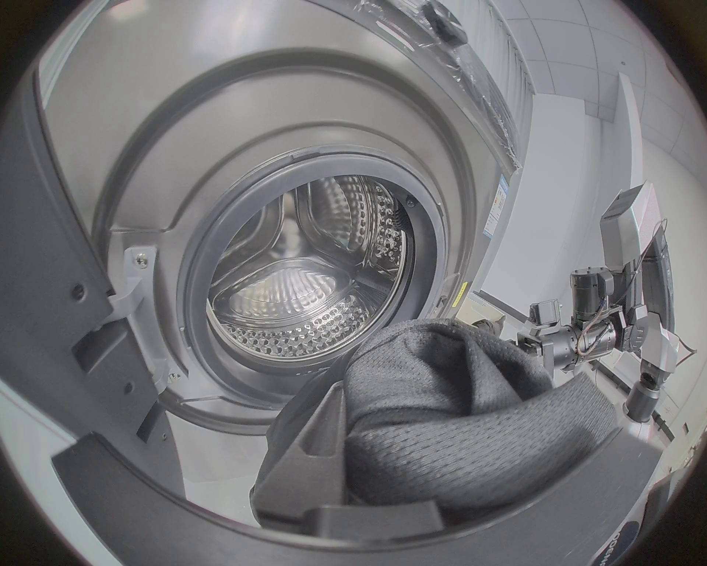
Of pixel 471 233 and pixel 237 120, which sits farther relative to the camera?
pixel 471 233

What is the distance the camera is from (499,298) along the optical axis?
1.990m

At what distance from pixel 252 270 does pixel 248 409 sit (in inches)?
11.97

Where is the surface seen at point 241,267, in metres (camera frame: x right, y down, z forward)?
(-0.252, -0.033, 0.399)

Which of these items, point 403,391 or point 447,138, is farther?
point 447,138

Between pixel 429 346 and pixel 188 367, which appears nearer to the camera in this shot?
pixel 429 346

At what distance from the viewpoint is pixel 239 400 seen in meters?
0.180

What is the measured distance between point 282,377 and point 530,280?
2.566m

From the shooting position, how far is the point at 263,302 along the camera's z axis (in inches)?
17.92

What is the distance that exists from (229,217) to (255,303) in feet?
1.272

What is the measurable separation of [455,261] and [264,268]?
397 mm

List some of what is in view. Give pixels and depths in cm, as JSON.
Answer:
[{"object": "drum", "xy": [310, 280], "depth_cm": 50.8}]

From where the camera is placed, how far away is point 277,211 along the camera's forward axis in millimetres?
373

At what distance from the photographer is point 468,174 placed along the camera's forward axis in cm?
20.5

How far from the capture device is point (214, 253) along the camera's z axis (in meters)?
0.111

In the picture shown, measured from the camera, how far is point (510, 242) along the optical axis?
183.4cm

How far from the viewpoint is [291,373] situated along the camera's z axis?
27.8 centimetres

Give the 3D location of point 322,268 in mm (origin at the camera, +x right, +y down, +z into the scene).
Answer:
(-81, -37, 512)
